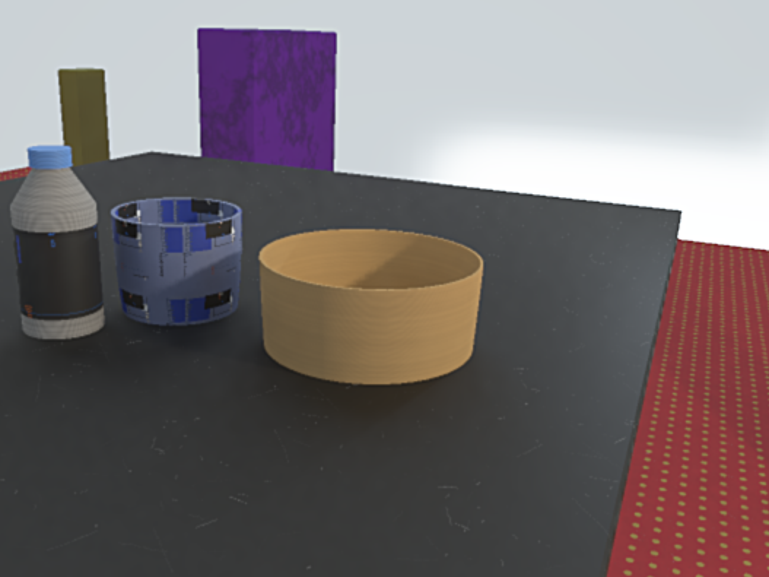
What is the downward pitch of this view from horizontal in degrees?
18
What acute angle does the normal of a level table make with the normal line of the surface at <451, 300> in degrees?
88
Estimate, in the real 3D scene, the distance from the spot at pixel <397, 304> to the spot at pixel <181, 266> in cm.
19.5
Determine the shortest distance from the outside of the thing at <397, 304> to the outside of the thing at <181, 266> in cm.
3.9
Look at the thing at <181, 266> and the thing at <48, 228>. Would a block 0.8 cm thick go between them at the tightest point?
Yes.
